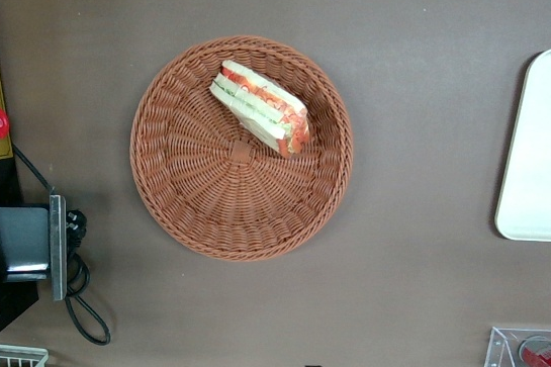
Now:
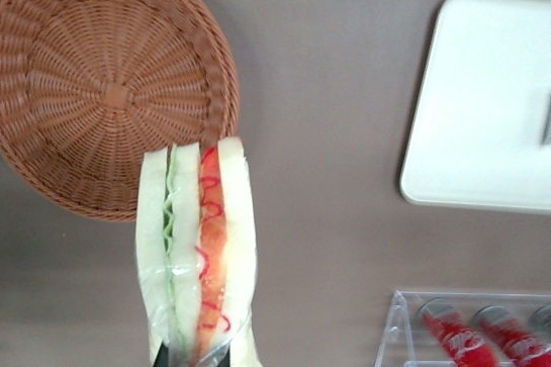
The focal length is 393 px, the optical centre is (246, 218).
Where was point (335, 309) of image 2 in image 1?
[432, 345]
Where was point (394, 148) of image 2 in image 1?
[488, 189]
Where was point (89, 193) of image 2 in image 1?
[213, 236]
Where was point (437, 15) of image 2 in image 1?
[526, 71]
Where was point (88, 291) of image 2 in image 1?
[200, 327]
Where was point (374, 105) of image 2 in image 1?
[468, 152]
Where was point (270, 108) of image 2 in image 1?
[372, 158]
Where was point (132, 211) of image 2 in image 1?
[253, 252]
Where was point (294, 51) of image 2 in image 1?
[395, 108]
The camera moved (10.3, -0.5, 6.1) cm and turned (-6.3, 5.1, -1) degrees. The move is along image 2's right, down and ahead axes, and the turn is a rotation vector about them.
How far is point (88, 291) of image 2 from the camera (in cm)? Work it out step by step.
Match in image 1: (200, 327)
Lens distortion: small
With the camera's turn undone = (200, 327) rotated by (6.3, -5.1, 1) degrees = (164, 282)
Parallax in x = 164 - 88 = 76 px
Pixels from centre = 164 - 246 = -82 px
Depth = (focal length × move right - pixels from centre × move ahead) / parallax = (393 × 10.3 - (-82) × 6.1) / 76 = (4047.9 - (-500.2)) / 76 = 4548.1 / 76 = 59.8 cm
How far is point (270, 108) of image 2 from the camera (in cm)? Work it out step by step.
Match in image 1: (372, 158)
Lens distortion: small
With the camera's turn undone = (372, 158) rotated by (6.3, -5.1, 1) degrees = (338, 117)
Parallax in x = 338 - 270 = 68 px
Pixels from centre = 338 - 246 = 92 px
Depth = (focal length × move right - pixels from centre × move ahead) / parallax = (393 × 10.3 - 92 × 6.1) / 68 = (4047.9 - 561.2) / 68 = 3486.7 / 68 = 51.3 cm
